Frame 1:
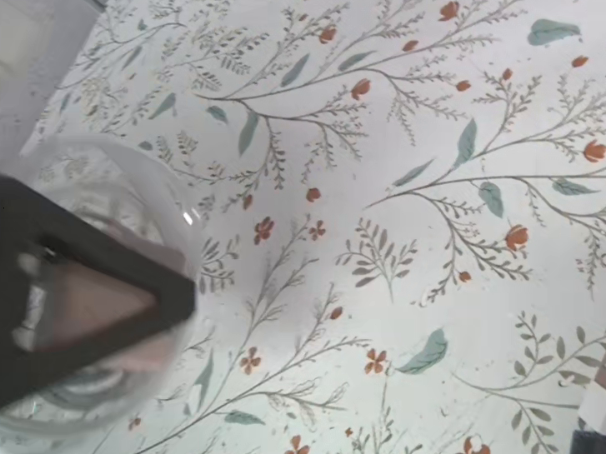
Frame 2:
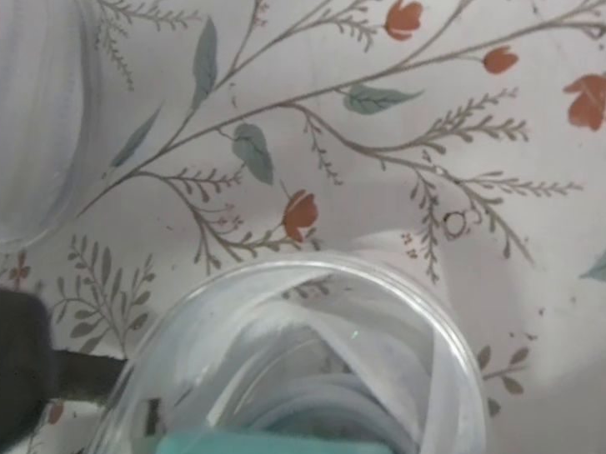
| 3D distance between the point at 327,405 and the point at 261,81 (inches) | 4 |
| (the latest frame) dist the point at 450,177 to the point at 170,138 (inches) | 4 |
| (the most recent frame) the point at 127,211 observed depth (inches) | 8 |
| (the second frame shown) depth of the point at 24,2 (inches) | 9 |
